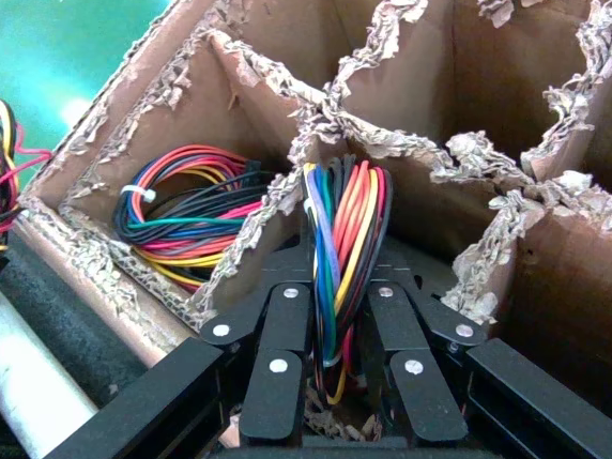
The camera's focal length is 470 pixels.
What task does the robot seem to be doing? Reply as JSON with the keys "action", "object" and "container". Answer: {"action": "picking or placing", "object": "bundle of coloured wires", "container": "divided cardboard box"}
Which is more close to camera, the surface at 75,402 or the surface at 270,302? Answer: the surface at 270,302
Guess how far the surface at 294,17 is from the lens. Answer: ~26.7 centimeters
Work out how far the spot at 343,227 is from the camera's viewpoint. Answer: ~13.5 centimeters
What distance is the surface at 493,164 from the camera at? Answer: ~15.0 centimeters
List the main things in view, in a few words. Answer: Coloured wire bundles, divided cardboard box, black gripper, green floor, pale metallic bar
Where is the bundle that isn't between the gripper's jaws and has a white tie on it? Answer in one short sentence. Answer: It is inside a compartment of the worn cardboard box.
